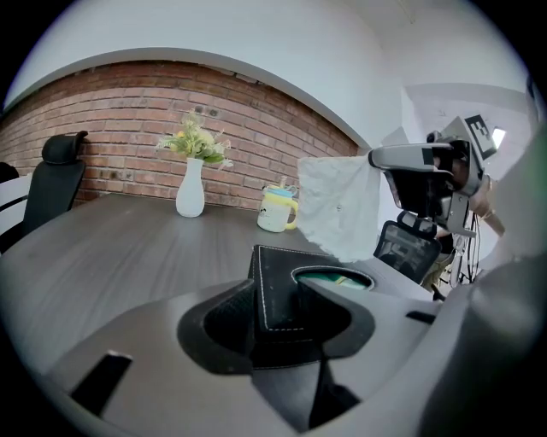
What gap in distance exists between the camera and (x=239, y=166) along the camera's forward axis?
0.620 m

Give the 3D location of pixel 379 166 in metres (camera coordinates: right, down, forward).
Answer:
(0.124, -0.061, 0.122)

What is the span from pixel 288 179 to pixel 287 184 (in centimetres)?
3.2

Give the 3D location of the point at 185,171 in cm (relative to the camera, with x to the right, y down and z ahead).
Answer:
(-42.1, -22.4, 51.8)

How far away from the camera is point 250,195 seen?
69.9cm

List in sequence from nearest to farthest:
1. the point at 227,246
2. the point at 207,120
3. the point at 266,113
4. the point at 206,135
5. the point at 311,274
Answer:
the point at 311,274
the point at 227,246
the point at 206,135
the point at 207,120
the point at 266,113

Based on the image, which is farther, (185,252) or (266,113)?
(266,113)

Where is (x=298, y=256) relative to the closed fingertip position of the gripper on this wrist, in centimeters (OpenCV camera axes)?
(2.0, -0.8, 3.7)

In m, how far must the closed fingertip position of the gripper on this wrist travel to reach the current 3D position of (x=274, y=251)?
0.041

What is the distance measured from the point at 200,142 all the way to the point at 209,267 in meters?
0.368

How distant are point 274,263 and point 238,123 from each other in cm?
68.2

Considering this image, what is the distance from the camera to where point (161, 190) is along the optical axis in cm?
48.9

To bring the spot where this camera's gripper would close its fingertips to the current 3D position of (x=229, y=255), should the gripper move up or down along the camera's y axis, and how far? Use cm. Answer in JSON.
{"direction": "down", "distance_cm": 3.4}

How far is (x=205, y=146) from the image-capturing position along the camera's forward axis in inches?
13.65

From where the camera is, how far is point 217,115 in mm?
484

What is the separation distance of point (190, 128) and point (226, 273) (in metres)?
0.426

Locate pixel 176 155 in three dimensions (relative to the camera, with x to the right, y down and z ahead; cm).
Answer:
(-45.5, -29.0, 47.5)

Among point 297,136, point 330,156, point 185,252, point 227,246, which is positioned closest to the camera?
point 185,252

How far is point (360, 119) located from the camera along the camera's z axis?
2.210 feet

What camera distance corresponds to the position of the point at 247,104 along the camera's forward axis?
515 mm

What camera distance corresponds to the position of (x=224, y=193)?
632mm

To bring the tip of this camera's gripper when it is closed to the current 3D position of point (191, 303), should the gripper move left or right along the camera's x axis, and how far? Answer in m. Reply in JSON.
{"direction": "left", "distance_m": 0.051}

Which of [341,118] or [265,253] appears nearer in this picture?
[265,253]

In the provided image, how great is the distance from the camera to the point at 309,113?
0.658m

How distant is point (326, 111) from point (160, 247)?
95.5 cm

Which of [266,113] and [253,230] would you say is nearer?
[253,230]

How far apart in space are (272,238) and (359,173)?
350mm
